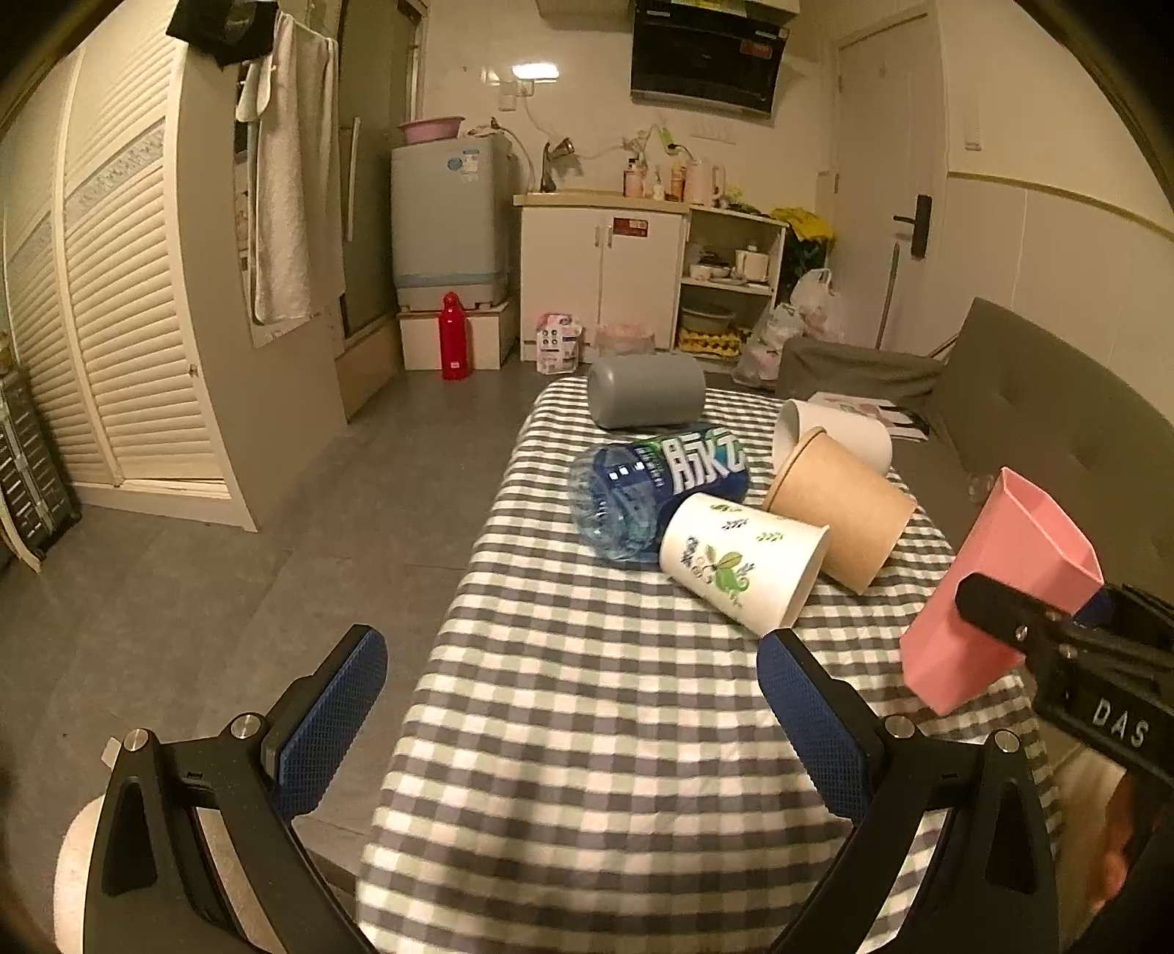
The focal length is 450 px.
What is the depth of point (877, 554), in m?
0.222
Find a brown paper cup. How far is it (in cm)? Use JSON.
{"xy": [844, 511], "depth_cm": 23.6}
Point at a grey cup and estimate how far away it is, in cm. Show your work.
Position in the image: (646, 390)
Endpoints: (587, 394), (705, 388)
Size in pixels = √((705 − 587)² + (394 − 388)²) = 118 px
Actual size ≈ 11.3 cm
Depth = focal length × actual size ÷ size in pixels = 450 × 11.3 ÷ 118 = 43.1 cm
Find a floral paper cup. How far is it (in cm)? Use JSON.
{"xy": [742, 562], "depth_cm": 21.4}
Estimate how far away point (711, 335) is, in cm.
201.7
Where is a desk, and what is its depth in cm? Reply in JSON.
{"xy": [588, 734], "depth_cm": 18.7}
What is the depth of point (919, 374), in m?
1.022
